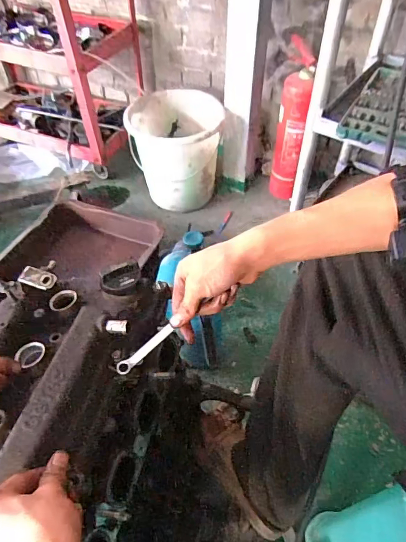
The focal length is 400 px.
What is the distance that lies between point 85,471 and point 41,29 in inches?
66.83

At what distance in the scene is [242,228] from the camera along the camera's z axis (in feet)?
4.994

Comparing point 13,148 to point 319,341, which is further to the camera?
point 13,148

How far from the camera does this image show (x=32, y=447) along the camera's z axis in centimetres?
34.7

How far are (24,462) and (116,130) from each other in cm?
165.3

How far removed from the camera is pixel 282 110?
59.43 inches

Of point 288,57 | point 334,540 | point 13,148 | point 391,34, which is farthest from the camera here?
point 13,148

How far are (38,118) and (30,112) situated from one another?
10.9 centimetres

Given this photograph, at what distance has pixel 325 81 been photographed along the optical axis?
1.123 metres

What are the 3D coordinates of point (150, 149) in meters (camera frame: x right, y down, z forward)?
(-0.175, -0.387, 1.462)

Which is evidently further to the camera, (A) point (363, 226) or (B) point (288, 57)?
(B) point (288, 57)

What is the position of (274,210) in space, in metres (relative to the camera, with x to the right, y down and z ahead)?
(0.280, -0.212, 1.627)

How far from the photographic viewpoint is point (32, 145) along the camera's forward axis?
1865 mm

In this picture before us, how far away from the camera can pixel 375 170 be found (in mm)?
1608

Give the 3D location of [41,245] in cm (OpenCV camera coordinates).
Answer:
(-53.5, -6.6, 136.9)

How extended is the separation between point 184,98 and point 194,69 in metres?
0.253

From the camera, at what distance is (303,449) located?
572 millimetres

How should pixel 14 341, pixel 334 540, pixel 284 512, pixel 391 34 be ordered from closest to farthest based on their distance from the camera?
pixel 14 341, pixel 284 512, pixel 334 540, pixel 391 34

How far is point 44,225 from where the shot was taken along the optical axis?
141.6 cm

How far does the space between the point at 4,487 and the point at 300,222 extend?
0.357 metres

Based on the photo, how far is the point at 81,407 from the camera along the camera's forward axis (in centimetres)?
40.6

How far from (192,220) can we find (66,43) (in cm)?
66.9

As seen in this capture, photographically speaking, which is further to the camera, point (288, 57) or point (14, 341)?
point (288, 57)
